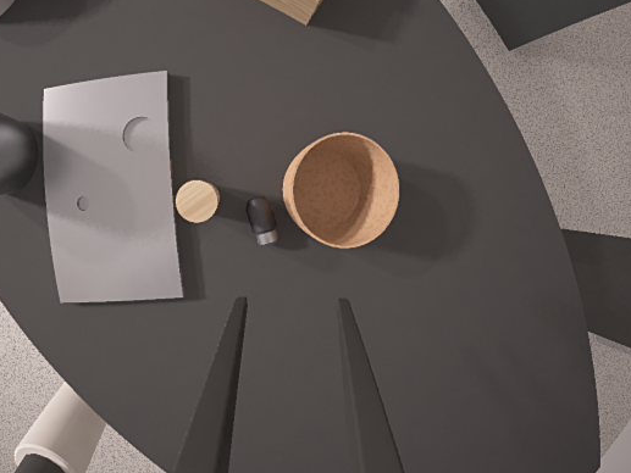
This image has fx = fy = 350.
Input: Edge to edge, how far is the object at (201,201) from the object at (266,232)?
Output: 2.4 cm.
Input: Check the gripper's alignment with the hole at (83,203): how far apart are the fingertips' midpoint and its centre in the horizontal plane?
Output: 15.5 cm.
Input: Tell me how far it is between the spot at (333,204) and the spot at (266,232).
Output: 6.9 cm.
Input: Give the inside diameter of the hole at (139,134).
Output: 3.1 cm.
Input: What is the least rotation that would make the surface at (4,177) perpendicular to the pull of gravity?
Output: 88 degrees.
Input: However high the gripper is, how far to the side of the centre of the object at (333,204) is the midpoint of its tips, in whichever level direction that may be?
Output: 7.6 cm.
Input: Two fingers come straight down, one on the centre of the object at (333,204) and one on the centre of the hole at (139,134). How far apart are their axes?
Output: 16.9 cm.
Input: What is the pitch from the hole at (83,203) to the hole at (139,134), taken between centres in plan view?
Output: 7.8 cm.
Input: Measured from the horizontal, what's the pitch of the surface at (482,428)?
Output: 0 degrees.
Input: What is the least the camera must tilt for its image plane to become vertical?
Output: 73 degrees.
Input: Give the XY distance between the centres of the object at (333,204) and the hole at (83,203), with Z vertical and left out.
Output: 21.5 cm.
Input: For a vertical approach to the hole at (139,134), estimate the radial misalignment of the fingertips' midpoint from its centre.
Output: 13.5 cm.
